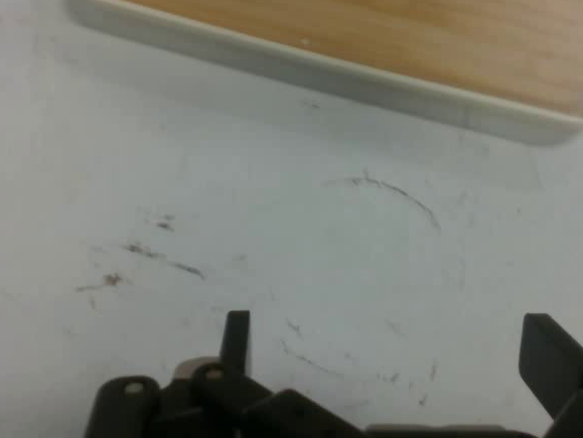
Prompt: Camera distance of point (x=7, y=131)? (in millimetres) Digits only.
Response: 332

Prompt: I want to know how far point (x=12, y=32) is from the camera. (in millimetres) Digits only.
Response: 335

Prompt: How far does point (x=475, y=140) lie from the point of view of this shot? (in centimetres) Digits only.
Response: 32.1

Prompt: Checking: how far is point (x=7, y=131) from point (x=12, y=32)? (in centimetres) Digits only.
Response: 5.5

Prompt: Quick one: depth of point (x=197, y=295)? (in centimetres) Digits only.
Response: 32.3

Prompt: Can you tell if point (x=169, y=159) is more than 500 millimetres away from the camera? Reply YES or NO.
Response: NO

